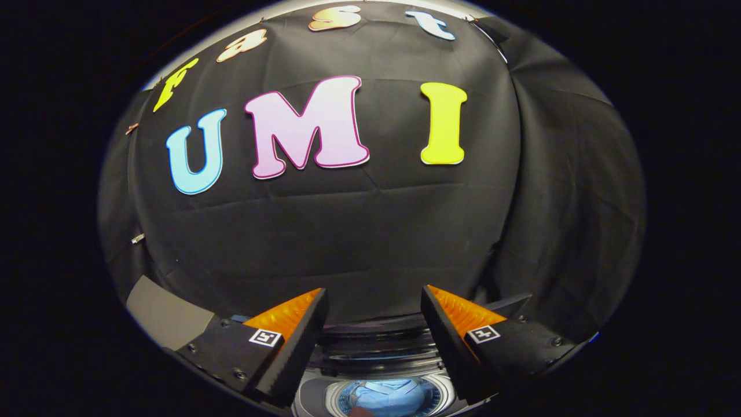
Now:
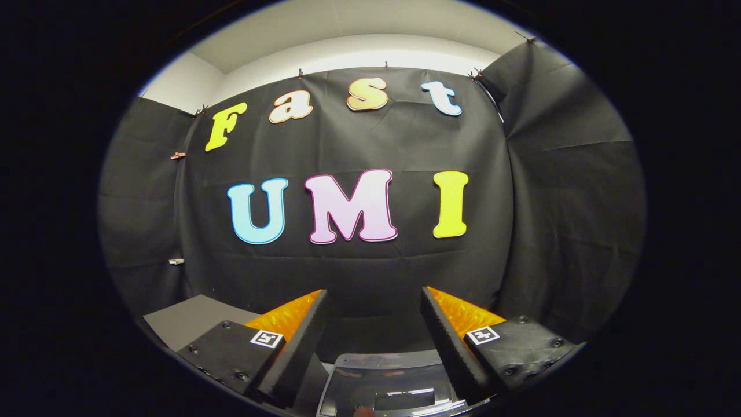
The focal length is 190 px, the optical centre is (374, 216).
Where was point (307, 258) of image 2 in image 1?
[254, 201]
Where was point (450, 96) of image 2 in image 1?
[441, 25]
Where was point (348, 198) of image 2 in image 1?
[299, 113]
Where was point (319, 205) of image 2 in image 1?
[262, 128]
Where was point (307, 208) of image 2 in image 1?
[247, 136]
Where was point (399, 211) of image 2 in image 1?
[372, 127]
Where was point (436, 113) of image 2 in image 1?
[424, 34]
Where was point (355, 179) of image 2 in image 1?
[309, 90]
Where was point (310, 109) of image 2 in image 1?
[263, 39]
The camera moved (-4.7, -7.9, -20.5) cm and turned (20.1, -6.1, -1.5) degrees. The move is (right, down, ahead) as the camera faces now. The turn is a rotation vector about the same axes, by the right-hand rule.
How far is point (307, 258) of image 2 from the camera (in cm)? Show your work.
Same point in image 1: (254, 201)
Lens distortion: too large to triangulate
Depth by eye ≈ 73.6 cm
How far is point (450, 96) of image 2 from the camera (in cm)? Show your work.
Same point in image 1: (441, 25)
Lens distortion: too large to triangulate
Depth by eye ≈ 74.2 cm
